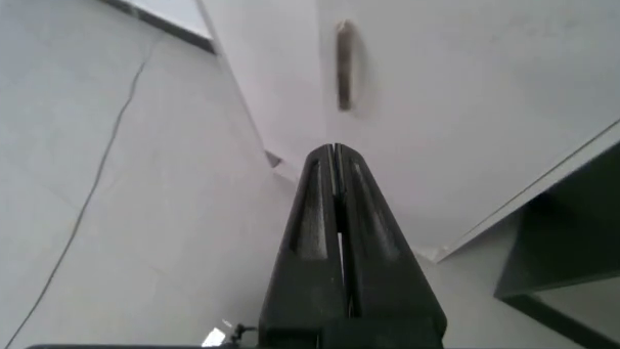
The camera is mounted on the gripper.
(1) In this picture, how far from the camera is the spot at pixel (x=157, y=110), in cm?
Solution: roughly 117.7 centimetres
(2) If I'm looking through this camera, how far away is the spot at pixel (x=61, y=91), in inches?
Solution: roughly 51.0 inches
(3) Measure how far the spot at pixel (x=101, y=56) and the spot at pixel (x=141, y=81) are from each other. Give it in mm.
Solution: roughly 248 millimetres
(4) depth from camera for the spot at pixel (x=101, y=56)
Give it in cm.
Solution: roughly 131.9 centimetres
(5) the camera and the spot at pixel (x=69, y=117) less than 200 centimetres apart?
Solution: yes
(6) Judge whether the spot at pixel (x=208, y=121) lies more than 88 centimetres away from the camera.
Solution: yes
